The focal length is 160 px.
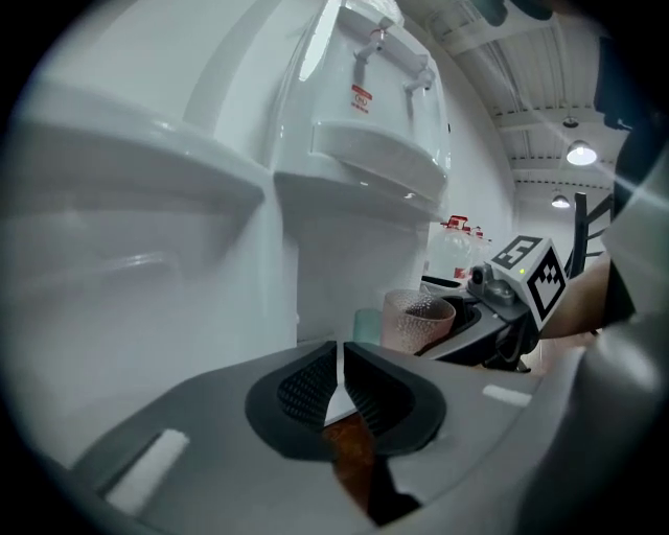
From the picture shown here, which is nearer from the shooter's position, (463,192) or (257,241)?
(257,241)

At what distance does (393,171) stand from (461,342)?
178 millimetres

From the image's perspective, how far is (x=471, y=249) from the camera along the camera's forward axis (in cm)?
73.9

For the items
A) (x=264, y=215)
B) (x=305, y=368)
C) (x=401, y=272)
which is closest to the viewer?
(x=305, y=368)

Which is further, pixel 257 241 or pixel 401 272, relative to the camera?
pixel 401 272

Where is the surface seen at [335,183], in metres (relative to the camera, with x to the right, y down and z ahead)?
(-0.002, -0.074, 0.134)

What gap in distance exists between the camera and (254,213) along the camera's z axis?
0.111 meters

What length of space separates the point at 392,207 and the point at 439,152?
18.8 cm

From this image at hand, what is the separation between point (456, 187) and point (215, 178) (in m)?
1.556

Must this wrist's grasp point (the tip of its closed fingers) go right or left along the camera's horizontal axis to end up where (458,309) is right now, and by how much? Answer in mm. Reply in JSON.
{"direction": "right", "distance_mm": 148}

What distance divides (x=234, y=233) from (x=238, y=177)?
0.046m

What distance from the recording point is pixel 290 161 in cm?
11.2

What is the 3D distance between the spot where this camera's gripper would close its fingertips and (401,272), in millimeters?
230

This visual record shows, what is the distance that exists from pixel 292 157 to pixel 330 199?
0.060 m

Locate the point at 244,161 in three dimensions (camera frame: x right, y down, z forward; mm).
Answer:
(-58, -65, 79)

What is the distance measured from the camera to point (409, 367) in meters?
0.063

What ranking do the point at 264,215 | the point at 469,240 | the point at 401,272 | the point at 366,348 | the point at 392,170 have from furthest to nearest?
the point at 469,240, the point at 401,272, the point at 392,170, the point at 264,215, the point at 366,348

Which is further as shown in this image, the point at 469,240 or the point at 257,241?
the point at 469,240

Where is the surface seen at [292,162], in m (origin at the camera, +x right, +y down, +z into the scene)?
(-0.037, -0.084, 0.113)

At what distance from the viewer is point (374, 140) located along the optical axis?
12.1 cm

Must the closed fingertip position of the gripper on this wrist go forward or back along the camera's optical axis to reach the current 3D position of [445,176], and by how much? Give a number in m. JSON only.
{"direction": "forward", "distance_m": 0.069}

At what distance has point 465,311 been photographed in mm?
154

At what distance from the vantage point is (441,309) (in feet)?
0.536

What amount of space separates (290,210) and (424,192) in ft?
0.585

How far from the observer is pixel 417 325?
0.124 metres

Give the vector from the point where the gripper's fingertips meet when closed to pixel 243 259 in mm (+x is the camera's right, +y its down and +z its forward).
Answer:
(-84, -58, 7)

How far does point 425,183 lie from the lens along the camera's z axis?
0.176 m
